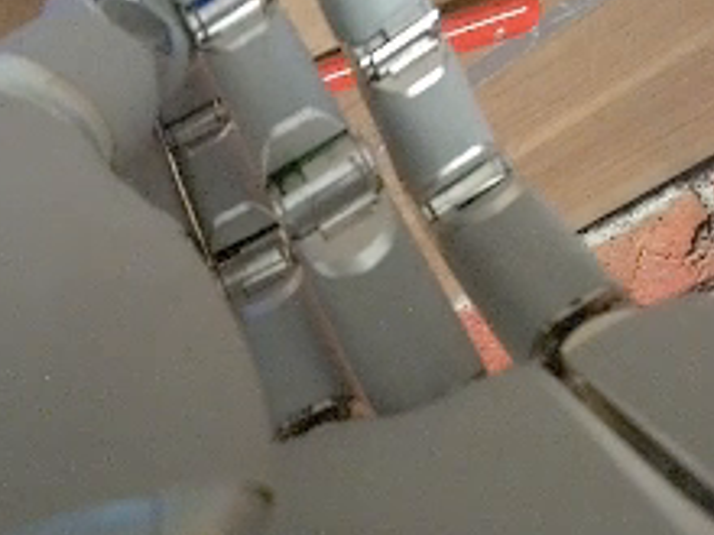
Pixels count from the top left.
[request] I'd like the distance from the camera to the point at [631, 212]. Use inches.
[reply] Approximately 21.8 in.
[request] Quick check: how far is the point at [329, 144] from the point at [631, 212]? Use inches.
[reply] It's about 18.9 in.
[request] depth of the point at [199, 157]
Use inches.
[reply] The point at [199, 157] sits about 5.0 in away.
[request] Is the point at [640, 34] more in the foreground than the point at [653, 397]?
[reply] no
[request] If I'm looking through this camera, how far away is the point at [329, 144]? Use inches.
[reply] Looks like 4.5 in.
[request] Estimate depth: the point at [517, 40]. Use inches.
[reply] It's 12.7 in away.
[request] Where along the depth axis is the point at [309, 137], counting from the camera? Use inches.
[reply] 4.5 in or so.
